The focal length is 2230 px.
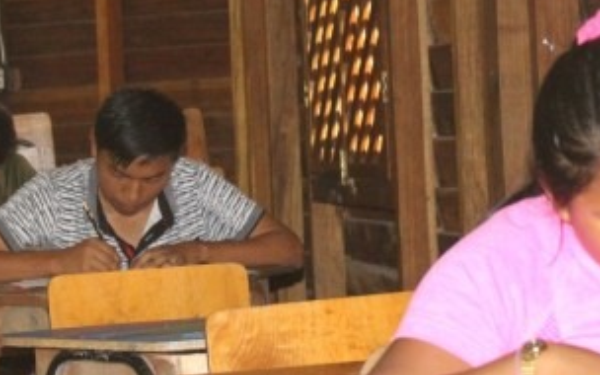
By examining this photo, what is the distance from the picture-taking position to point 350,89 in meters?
5.79

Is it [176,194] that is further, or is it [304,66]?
[304,66]

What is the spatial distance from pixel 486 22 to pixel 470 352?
2573mm

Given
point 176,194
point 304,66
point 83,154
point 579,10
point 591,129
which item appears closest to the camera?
point 591,129

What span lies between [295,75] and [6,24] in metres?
1.73

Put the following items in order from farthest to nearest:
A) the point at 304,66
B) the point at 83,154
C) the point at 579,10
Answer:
the point at 83,154
the point at 304,66
the point at 579,10

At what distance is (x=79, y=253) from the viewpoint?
187 inches

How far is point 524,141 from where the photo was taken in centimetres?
440

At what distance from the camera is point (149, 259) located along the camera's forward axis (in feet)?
15.2

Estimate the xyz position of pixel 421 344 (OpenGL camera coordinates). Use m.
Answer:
(0.11, -0.14, -2.04)

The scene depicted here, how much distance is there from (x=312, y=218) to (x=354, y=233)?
0.92ft

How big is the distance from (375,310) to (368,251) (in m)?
2.85

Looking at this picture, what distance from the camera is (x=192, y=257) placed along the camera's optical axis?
4.79m

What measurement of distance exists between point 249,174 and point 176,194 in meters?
2.13

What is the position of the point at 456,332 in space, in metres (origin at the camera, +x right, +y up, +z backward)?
(0.14, -0.13, -2.04)

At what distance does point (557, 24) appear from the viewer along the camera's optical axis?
4.21 m

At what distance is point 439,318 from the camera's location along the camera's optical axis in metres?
2.05

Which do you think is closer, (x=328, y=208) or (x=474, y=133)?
(x=474, y=133)

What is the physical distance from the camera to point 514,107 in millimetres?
4370

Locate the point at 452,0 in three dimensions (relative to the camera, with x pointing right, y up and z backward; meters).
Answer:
(0.32, 0.39, -4.63)

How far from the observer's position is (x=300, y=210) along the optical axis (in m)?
6.79

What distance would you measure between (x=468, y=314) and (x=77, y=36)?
19.7 ft

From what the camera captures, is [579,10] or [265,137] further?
[265,137]
